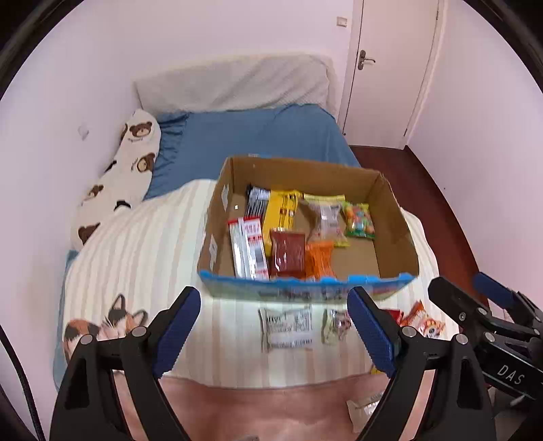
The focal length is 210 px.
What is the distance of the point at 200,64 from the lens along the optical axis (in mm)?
1103

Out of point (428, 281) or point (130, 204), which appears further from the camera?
point (130, 204)

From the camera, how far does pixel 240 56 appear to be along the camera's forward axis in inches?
43.75

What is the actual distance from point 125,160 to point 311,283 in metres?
1.284

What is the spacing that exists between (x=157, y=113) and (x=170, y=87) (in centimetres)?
24.9

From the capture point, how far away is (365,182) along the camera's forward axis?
0.429 metres

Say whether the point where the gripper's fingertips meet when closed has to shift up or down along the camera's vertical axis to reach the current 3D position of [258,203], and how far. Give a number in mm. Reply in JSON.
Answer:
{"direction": "up", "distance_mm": 86}

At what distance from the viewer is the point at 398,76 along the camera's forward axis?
1.226 metres

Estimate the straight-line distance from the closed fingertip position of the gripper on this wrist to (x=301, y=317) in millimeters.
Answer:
219

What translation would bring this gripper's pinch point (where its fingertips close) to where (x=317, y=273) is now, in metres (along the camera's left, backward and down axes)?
(-0.077, -0.213, 0.040)

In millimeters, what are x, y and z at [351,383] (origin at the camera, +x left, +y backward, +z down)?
(-140, -277, 276)

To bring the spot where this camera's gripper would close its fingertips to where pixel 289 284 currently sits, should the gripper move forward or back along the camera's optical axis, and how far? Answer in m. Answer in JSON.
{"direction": "forward", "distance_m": 0.132}

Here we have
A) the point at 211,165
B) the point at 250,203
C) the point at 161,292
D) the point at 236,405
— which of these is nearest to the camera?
the point at 236,405

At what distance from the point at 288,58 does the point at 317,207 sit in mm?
1408

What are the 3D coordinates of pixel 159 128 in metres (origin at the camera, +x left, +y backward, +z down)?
(0.813, -1.208, -0.730)

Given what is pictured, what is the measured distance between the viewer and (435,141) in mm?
1454

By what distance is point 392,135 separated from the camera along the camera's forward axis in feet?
5.964

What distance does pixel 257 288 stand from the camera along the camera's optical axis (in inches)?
11.11

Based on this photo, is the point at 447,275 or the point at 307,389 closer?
the point at 307,389

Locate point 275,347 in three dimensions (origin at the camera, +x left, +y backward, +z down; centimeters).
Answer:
(-0.4, -30.6, 19.7)

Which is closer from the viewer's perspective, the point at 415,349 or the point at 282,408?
the point at 415,349

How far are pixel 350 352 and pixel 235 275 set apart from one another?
9.96 inches

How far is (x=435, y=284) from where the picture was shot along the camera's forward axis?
10.5cm

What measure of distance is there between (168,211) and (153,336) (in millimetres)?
410

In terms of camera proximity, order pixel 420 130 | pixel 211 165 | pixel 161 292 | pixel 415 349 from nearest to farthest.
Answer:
pixel 415 349, pixel 161 292, pixel 211 165, pixel 420 130

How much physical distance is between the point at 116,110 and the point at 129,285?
54.65 inches

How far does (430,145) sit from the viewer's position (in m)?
1.538
